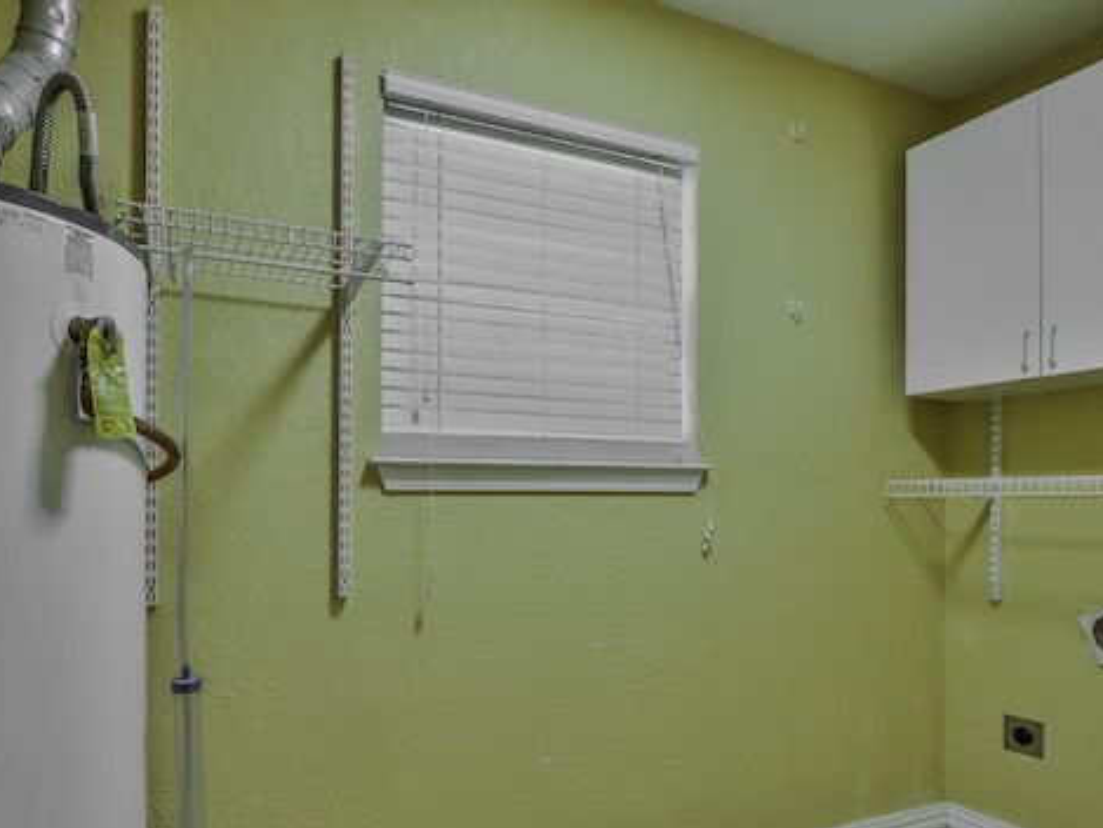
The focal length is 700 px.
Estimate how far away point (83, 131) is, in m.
1.107
